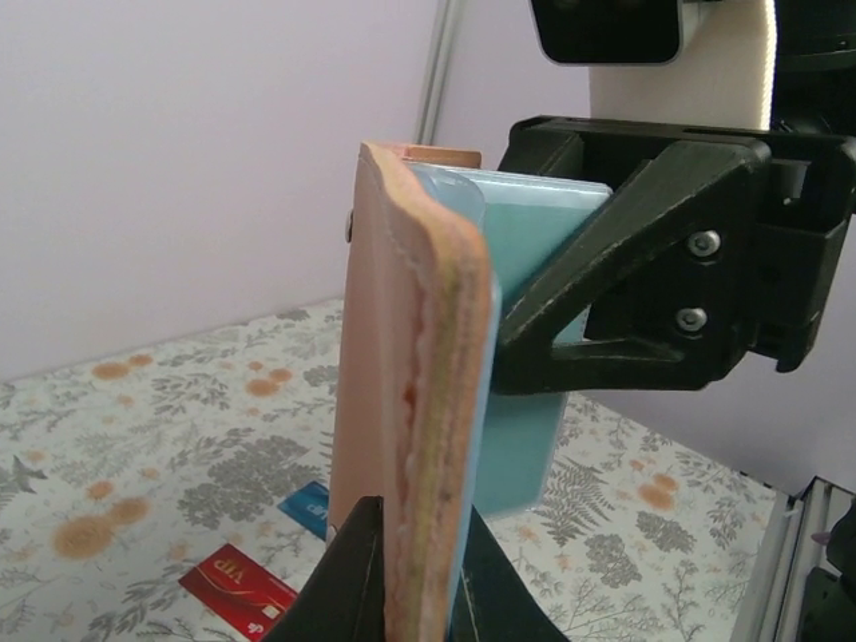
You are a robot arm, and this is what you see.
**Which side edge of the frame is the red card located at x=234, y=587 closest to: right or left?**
left

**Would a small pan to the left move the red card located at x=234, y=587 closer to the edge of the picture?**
no

